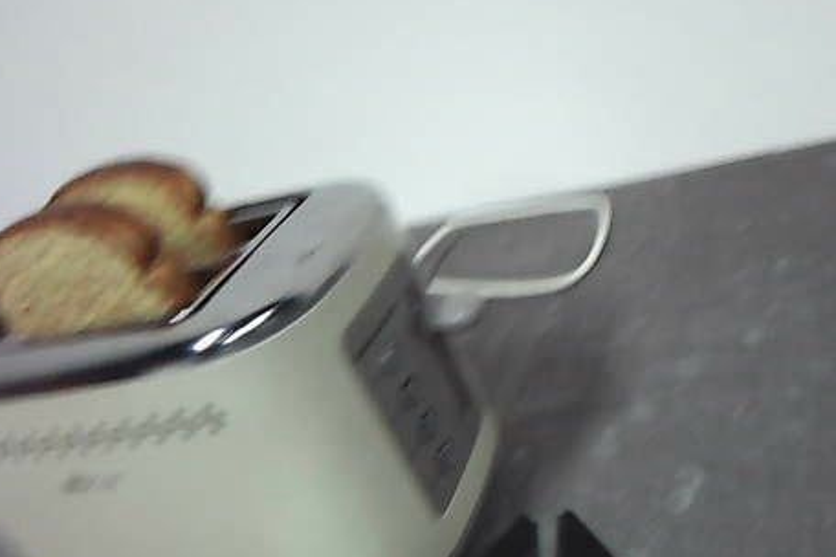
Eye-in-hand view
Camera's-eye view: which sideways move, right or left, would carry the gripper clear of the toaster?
Right

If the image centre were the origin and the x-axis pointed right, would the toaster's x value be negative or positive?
Negative

